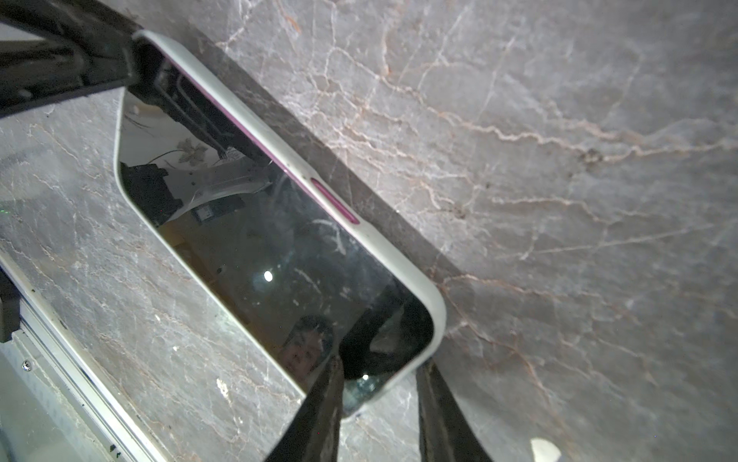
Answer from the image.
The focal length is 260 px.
- Give the 3D distance separating the spot at [238, 359] and the spot at [335, 276].
- I'd say 0.091 m.
- If you measured from the camera, would the spot at [194, 128] or the spot at [589, 124] be closer?
- The spot at [589, 124], it seems.
- 0.05 m: is the spot at [171, 154] farther than that from the camera? Reply YES or NO.
- YES.
